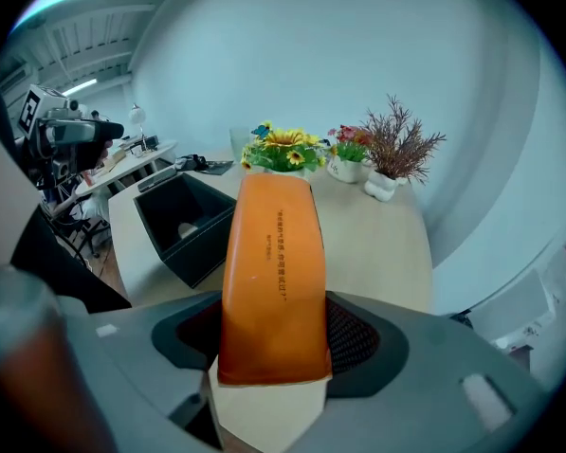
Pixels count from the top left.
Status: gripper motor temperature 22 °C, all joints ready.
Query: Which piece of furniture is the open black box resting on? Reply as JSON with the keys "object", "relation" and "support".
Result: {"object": "open black box", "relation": "on", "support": "table"}
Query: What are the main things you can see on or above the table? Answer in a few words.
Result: An orange pack, a black open box, and potted plants
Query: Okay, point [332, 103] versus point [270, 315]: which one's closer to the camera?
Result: point [270, 315]
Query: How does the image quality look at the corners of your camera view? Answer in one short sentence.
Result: The corners are dark and the view is curved, as with a wide-angle lens.
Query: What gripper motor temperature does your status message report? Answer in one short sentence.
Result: The status message reports a gripper motor temperature of 22 °C.
